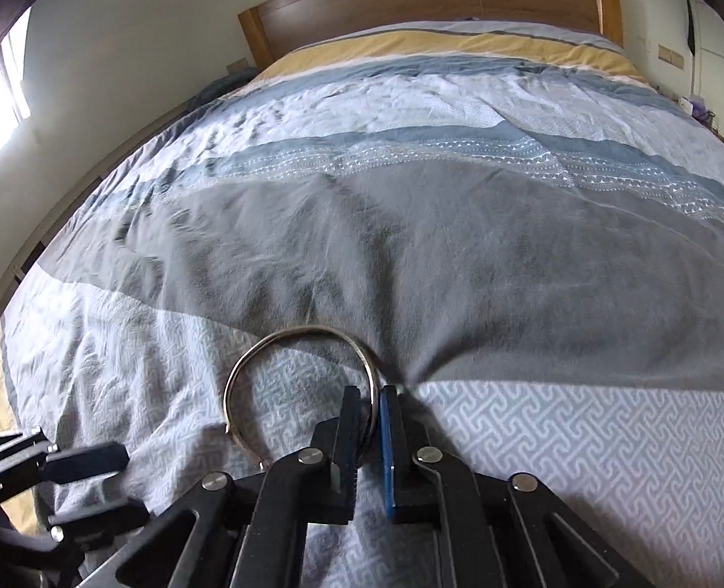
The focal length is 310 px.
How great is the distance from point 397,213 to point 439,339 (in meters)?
0.087

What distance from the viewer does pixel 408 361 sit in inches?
4.31

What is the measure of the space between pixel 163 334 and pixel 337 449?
5.37 inches

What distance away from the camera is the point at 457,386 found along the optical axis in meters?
0.097

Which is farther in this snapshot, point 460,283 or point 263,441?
point 460,283

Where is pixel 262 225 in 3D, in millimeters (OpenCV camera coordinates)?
(-69, -48, 201)

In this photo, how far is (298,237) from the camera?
0.585 feet

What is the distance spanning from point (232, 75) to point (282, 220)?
188.6cm

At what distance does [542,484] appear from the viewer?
0.057m

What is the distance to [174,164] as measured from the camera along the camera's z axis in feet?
1.490

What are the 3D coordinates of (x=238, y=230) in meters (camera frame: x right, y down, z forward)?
(-0.088, -0.046, 0.206)

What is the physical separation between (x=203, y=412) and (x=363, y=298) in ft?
0.294

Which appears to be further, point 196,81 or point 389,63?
point 196,81

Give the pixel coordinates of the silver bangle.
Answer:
(283, 341)

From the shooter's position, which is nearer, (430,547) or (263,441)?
(430,547)

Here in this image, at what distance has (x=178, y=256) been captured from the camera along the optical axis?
208 mm

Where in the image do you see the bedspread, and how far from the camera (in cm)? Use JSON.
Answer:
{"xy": [462, 237], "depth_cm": 14.4}

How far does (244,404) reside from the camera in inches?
4.63

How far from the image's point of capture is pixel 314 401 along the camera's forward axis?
0.110 m
